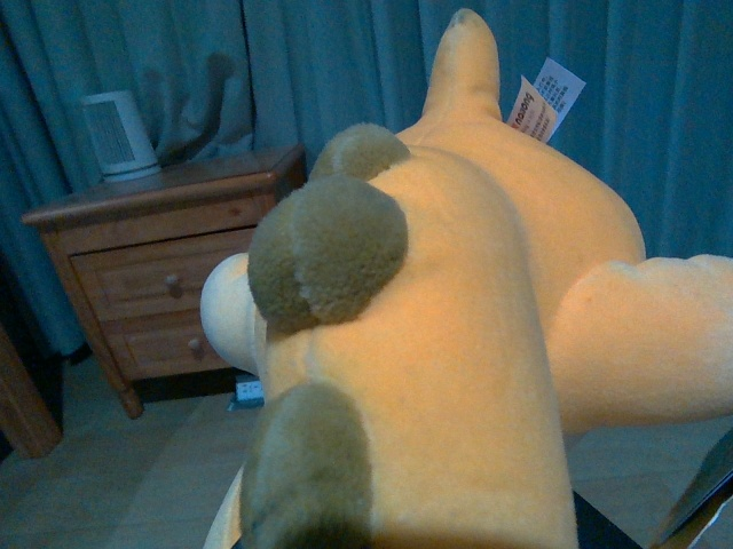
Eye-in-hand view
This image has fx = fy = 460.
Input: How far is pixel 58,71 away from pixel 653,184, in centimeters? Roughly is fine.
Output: 138
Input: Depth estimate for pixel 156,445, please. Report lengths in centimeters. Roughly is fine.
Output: 95
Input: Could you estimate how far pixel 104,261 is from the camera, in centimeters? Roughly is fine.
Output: 89
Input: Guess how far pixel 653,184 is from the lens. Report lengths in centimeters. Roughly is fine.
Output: 106
